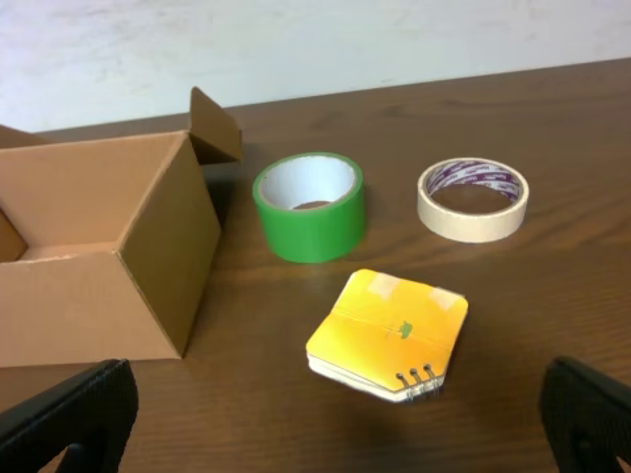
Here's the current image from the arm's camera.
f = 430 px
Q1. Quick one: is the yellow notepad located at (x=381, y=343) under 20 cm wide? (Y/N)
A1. Y

